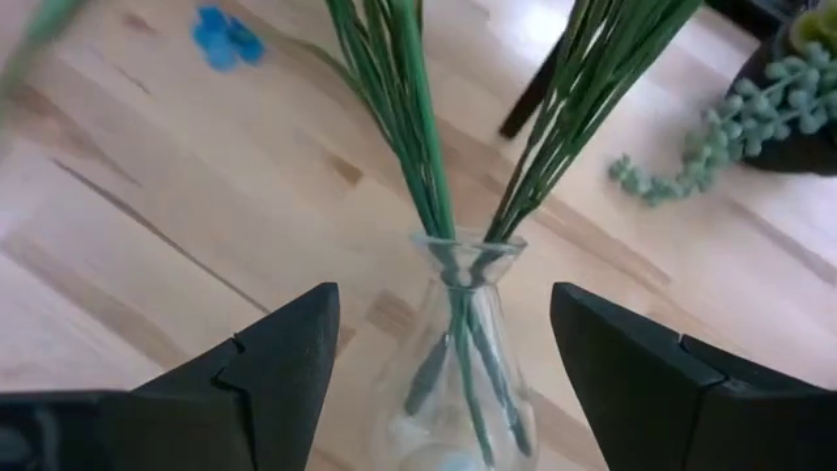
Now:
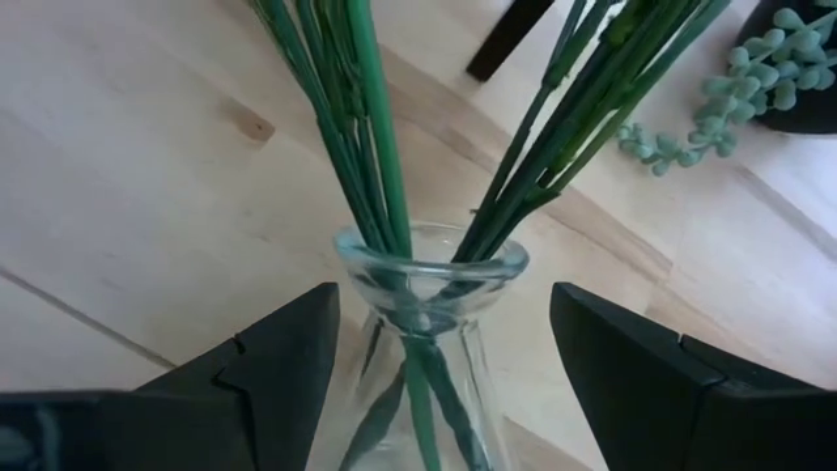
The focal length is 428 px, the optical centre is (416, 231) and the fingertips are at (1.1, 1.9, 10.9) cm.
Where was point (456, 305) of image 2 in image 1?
[485, 269]
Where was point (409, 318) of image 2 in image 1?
[454, 277]
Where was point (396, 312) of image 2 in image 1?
[445, 272]
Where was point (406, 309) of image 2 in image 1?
[451, 271]
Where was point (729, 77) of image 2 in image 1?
[707, 131]
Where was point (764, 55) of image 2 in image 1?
[731, 114]
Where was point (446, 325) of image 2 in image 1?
[478, 281]
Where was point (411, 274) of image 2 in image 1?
[455, 248]
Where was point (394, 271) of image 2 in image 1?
[444, 246]
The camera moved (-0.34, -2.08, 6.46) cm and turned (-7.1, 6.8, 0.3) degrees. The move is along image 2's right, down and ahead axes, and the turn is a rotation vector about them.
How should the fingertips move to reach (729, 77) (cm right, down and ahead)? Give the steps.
Match in image 1: (707, 131)
Lens distortion: small
Without the rotation = (707, 131) rotated by (7.1, -6.8, -0.3) degrees = (646, 81)
Shift in x = 646 - 729 = -83 px
Pixels from centre = 646 - 416 = 230 px
Depth = (focal length × move right - pixels from centre × move ahead) / shift = (428 × (-0.34) - 230 × 6.46) / (-83) = (-145.52 - 1485.8) / (-83) = -1631.32 / (-83) = 19.7 cm
Right of the camera ≈ 14.6 cm
Down from the camera ≈ -7.2 cm
Offset = (right, down, depth) - fingertips = (14.6, -7.2, 19.7) - (1.1, 1.9, 10.9) = (13.5, -9.1, 8.8) cm
Between the fingers? no
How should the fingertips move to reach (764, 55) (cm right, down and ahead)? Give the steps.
Match in image 1: (731, 114)
Lens distortion: small
Without the rotation = (731, 114) rotated by (7.1, -6.8, -0.3) degrees = (669, 65)
Shift in x = 669 - 764 = -95 px
Pixels from centre = 669 - 416 = 253 px
Depth = (focal length × move right - pixels from centre × move ahead) / shift = (428 × (-0.34) - 253 × 6.46) / (-95) = (-145.52 - 1634.38) / (-95) = -1779.9 / (-95) = 18.7 cm
Right of the camera ≈ 15.4 cm
Down from the camera ≈ -7.8 cm
Offset = (right, down, depth) - fingertips = (15.4, -7.8, 18.7) - (1.1, 1.9, 10.9) = (14.3, -9.7, 7.8) cm
Between the fingers? no
